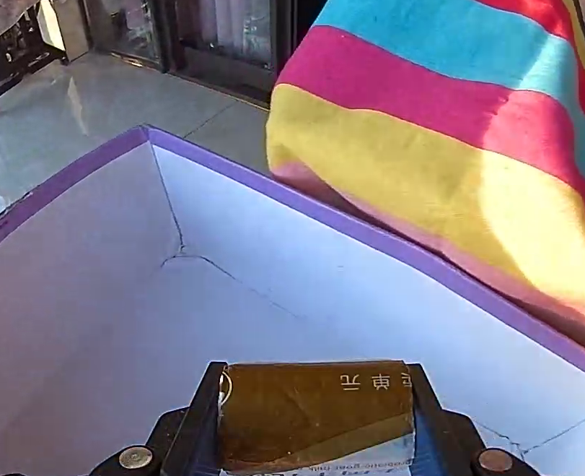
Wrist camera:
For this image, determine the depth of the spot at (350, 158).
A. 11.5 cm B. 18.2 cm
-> B
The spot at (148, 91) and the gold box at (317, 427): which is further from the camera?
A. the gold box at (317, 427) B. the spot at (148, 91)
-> B
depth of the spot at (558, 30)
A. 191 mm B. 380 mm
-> A
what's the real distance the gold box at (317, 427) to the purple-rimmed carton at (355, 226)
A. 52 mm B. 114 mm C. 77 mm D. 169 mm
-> B
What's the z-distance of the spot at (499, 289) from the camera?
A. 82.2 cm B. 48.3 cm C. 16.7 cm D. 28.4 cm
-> C
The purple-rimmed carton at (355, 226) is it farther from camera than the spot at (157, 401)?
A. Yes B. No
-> B
